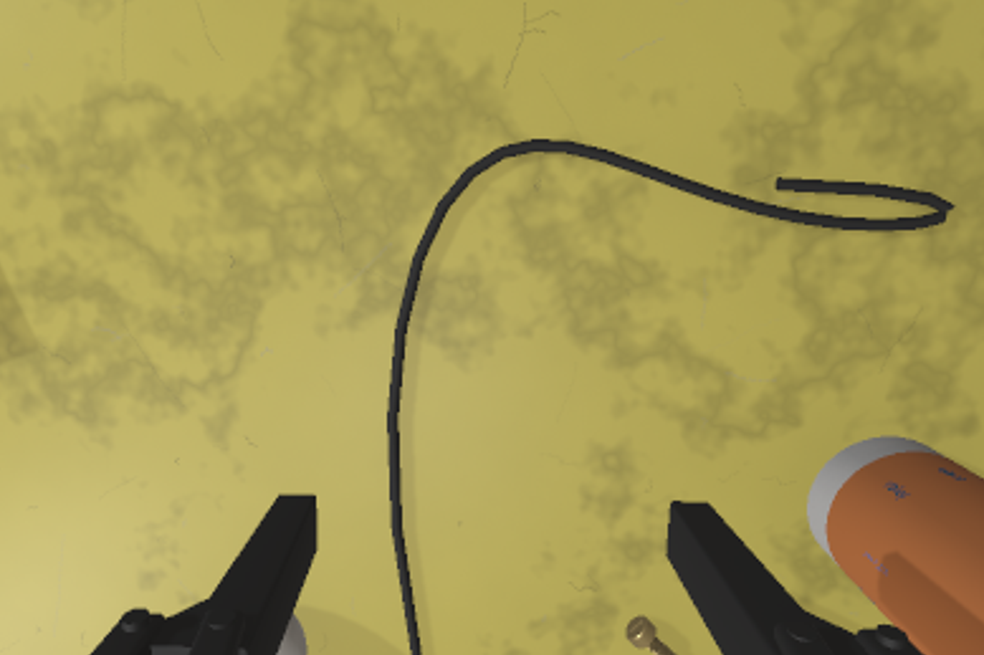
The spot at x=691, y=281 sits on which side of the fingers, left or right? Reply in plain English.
The spot at x=691, y=281? right.
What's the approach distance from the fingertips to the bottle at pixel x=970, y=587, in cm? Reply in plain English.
It's 0.8 centimetres.
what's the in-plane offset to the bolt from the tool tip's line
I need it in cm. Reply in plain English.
6.6 centimetres to the right and 8.9 centimetres down, then it's aligned.
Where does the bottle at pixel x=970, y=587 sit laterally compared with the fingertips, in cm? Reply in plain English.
Best guess: 12.8 centimetres to the right.
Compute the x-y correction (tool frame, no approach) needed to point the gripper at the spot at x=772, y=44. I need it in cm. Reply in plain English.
Move 9.8 centimetres to the right and 13.1 centimetres up to align with the spot at x=772, y=44.
